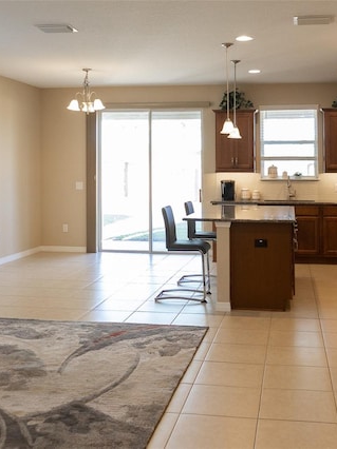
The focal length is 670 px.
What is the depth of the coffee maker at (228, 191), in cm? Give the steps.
Endpoints: (227, 179), (227, 201)
Actual size ≈ 32.4 cm
Apparent size = 201 − 179 = 22 px
Depth = focal length × actual size / apparent size = 670 × 32.4 / 22 = 986.7 cm
